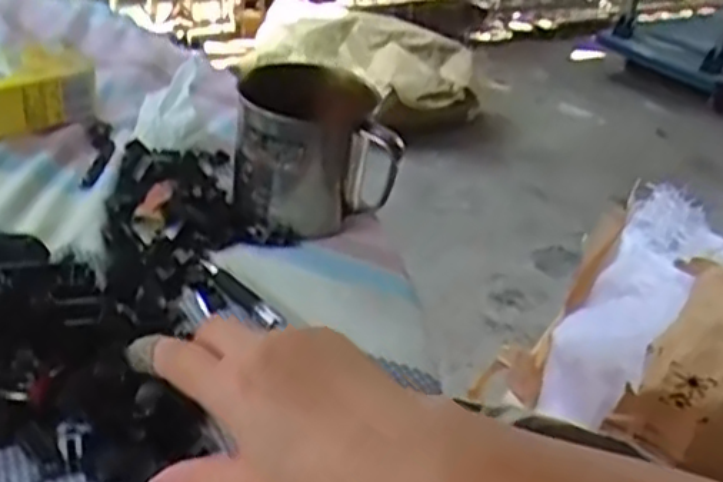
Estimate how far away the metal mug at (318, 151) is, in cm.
56.7
